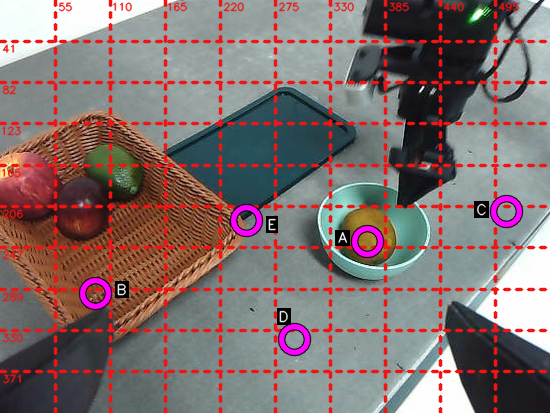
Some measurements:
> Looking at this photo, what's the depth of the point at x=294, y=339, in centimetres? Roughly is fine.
46 cm
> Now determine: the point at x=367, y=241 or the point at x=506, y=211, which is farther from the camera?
the point at x=506, y=211
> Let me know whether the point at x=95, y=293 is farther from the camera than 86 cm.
no
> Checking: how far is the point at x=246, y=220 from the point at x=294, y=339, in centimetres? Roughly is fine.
16 cm
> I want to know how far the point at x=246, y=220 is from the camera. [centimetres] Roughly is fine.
56 cm
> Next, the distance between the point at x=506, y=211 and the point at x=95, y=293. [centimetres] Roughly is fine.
50 cm
